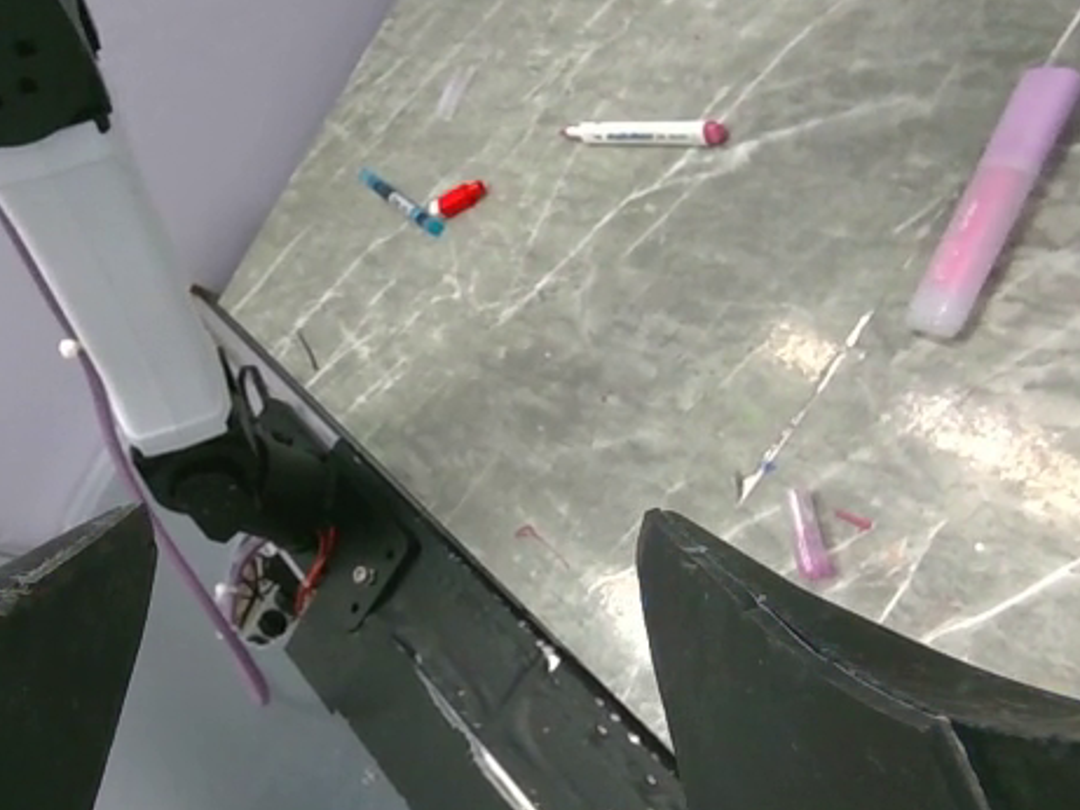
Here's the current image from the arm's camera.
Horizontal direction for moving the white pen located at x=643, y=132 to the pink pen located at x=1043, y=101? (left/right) Right
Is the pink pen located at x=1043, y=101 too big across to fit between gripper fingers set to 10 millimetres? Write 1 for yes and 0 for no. 1
